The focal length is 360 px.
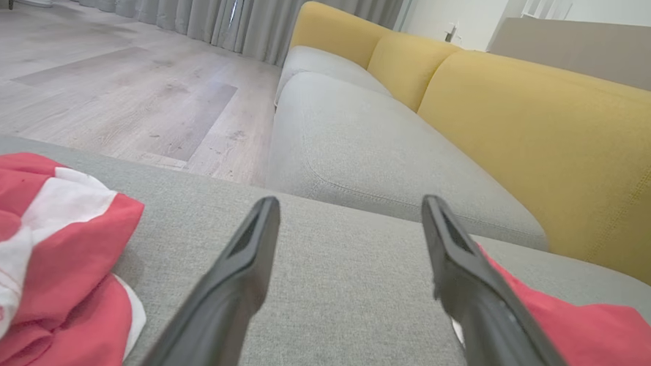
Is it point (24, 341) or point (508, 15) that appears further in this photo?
point (508, 15)

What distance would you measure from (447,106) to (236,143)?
0.856 meters

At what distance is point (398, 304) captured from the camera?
0.284 metres

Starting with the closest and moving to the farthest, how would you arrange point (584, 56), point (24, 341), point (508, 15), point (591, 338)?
point (24, 341), point (591, 338), point (584, 56), point (508, 15)

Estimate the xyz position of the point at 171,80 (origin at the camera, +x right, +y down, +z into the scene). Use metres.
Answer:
(-0.824, -0.550, 1.957)

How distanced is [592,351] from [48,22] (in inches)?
117.36

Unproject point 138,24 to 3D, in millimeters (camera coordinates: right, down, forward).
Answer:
(-1583, -1343, 3066)

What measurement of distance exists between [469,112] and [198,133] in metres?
1.028

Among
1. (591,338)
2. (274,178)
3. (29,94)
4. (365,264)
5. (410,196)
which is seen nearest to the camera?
(591,338)

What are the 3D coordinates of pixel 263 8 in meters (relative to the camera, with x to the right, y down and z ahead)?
(-0.574, -1.616, 3.312)

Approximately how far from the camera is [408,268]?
0.341 m

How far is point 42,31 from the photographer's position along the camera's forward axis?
2.030 metres

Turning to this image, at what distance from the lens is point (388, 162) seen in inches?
27.37

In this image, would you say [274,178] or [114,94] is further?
[114,94]

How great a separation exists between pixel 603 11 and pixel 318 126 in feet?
4.907

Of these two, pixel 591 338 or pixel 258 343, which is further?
pixel 591 338

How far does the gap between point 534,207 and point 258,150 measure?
1020 millimetres

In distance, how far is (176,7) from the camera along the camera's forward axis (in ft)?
10.678

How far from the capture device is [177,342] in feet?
0.213

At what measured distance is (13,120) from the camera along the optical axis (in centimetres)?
109.8

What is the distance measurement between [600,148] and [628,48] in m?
0.580

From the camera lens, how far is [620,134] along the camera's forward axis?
0.671 metres

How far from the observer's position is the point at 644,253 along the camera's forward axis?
67.6 centimetres
